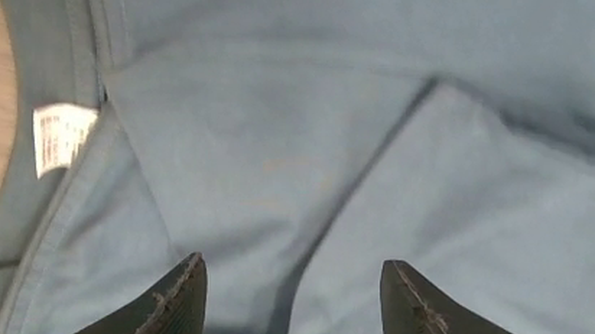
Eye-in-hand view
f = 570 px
which way sideways does the white label need to go in the picture to line up with the gripper?
=> Right.
For the cloth seen at column 355, row 57 to end up at the white label, does it shift right or left?
=> Left.
Up or down in the image: which way must the white label move to reach the cloth seen at column 355, row 57?
=> Up.
